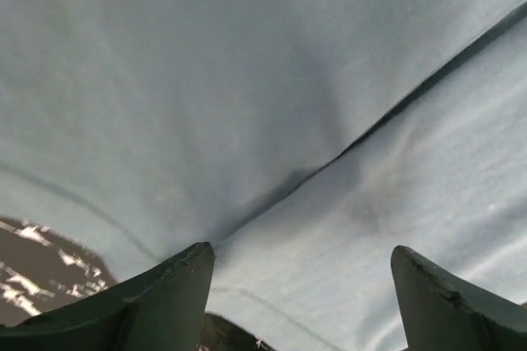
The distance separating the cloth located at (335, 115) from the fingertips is 5.5 cm.
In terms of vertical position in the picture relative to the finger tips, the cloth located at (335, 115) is further up.
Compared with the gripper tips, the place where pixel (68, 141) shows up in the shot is higher.
